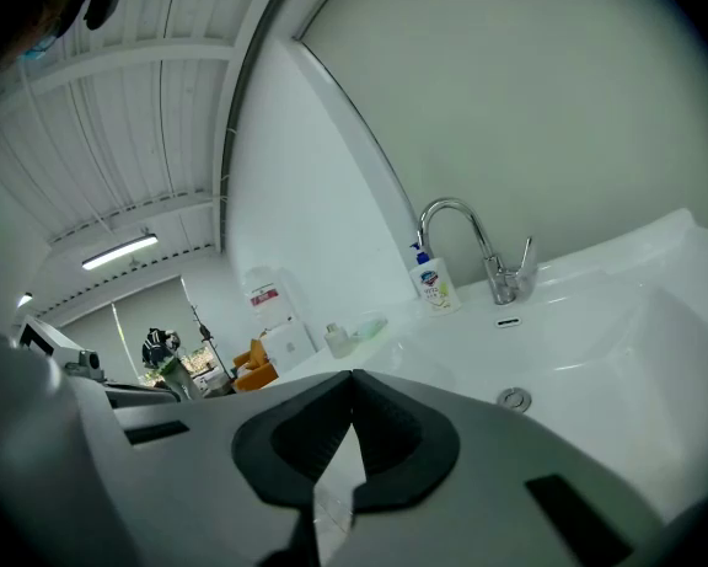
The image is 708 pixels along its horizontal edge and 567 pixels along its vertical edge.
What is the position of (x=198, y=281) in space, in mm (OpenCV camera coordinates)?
(-3280, -39, 3236)

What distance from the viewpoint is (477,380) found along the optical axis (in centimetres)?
33.9

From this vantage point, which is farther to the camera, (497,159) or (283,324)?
(283,324)

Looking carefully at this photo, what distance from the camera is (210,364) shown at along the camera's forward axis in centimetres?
301.6

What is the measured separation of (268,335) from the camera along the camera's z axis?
123.4cm

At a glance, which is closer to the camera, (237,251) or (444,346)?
(444,346)

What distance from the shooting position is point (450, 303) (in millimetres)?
433

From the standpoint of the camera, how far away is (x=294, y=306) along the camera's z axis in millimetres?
1413

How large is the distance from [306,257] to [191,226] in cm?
313.7

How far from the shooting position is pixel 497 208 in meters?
0.453

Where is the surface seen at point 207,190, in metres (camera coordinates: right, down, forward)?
(-2.087, -1.325, 2.050)

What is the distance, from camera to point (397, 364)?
45.2 cm

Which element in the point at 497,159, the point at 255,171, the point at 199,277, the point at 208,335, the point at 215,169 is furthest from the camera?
the point at 199,277

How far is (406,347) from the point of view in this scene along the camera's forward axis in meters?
0.479

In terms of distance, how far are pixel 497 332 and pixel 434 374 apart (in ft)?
0.580

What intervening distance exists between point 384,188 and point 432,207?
0.337m

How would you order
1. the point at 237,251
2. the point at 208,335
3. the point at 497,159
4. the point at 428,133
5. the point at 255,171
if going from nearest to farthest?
the point at 497,159, the point at 428,133, the point at 255,171, the point at 237,251, the point at 208,335

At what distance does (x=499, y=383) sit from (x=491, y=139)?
63.8cm

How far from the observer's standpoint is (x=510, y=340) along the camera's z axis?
1.000 ft

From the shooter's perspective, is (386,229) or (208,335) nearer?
(386,229)

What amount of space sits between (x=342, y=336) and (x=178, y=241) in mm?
4086

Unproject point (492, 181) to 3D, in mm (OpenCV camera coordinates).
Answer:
(412, -301, 435)

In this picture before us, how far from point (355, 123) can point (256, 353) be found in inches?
111.53
